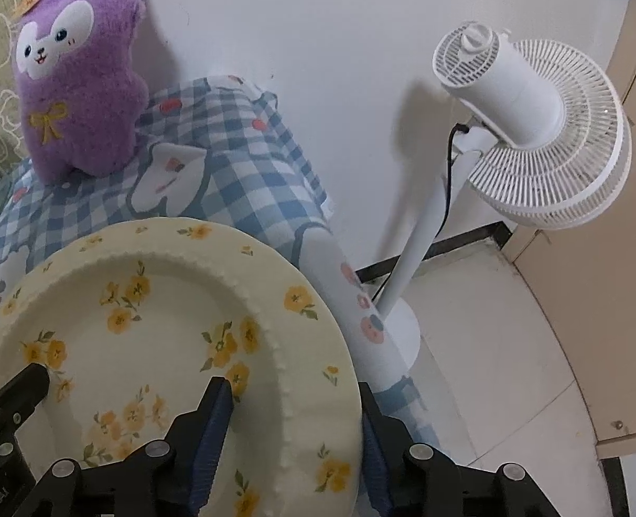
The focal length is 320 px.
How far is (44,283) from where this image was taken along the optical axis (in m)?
0.124

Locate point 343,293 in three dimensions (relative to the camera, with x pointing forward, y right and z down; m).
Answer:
(0.165, 0.013, 0.018)

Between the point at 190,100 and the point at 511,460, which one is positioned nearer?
the point at 190,100

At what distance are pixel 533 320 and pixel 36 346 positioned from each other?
1.239m

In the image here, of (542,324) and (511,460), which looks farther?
(542,324)

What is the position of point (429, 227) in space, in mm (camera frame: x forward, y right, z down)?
(490, 175, -52)

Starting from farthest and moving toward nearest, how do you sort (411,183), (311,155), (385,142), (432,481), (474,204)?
1. (474,204)
2. (411,183)
3. (385,142)
4. (311,155)
5. (432,481)

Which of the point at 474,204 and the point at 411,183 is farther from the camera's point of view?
the point at 474,204

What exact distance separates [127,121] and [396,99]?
15.65 inches

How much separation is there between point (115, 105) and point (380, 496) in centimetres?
28.5

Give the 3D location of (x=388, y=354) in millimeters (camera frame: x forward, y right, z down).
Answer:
(152, 36, 46)

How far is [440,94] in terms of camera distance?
0.479 metres

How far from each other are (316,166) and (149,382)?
0.456 metres

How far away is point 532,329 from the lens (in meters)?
0.926

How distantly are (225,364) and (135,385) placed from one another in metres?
0.047

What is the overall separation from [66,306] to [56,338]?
0.018 meters

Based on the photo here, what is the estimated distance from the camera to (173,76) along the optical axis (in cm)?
30.1

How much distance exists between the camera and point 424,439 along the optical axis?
0.426 feet

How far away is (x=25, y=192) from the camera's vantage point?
0.751 feet

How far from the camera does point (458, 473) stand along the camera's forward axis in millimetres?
63

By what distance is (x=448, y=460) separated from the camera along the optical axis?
2.68 inches

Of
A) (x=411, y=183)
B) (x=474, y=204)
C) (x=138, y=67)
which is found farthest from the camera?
(x=474, y=204)

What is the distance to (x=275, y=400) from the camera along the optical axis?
0.098 meters
